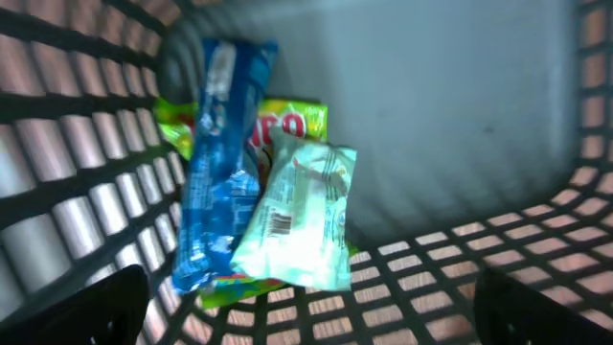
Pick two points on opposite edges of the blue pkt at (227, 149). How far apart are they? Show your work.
Physical span ≈ 17.9 cm
Edges: (208, 286), (243, 41)
Span in the image = √((243 - 208)² + (286 - 41)²) = 247 px
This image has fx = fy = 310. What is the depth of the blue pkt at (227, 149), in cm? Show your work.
Depth = focal length × physical span / span in the image = 310 × 17.9 / 247 = 22.5 cm
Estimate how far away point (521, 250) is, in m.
0.247
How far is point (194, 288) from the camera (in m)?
0.210
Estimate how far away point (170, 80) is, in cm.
25.2
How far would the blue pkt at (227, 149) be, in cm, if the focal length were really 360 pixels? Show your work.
Depth = focal length × physical span / span in the image = 360 × 17.9 / 247 = 26.1 cm
